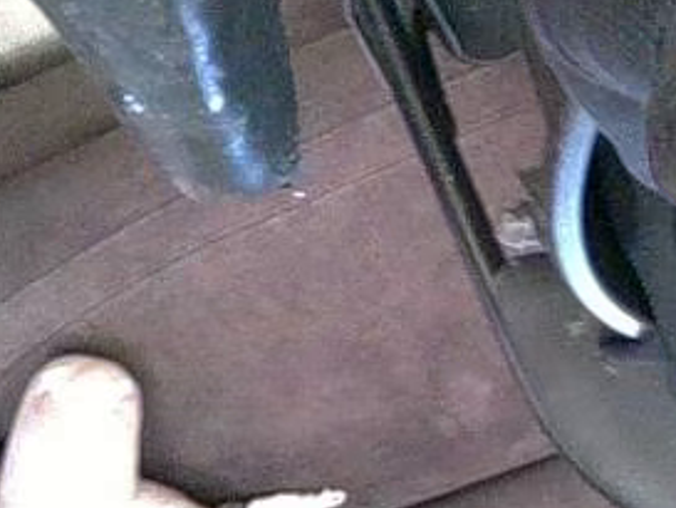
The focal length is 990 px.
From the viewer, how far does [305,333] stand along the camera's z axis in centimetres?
77.0

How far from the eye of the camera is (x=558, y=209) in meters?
0.238

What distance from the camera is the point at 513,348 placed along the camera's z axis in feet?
1.551

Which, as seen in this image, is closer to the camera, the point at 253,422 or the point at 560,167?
the point at 560,167

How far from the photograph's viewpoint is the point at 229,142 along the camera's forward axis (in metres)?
0.087

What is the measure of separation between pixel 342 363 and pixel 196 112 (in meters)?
0.723

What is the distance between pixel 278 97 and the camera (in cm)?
9.0

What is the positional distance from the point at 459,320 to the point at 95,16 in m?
0.719

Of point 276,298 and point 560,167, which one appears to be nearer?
point 560,167

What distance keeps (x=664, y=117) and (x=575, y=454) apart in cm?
39.0

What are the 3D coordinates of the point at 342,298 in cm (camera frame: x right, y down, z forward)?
(0.5, 3.4, 75.2)

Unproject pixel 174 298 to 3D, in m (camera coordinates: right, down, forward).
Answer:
(-0.119, 0.033, 0.752)

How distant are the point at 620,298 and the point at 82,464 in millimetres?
544

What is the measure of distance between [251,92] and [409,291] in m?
0.673

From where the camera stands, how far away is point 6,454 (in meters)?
0.761

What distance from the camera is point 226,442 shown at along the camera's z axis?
2.817 ft

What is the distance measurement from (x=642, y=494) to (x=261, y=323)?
36.8 cm

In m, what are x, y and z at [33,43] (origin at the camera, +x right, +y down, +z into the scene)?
(-0.298, -0.209, 1.026)

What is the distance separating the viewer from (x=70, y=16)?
7.0 cm

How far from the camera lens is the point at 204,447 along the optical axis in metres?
0.856
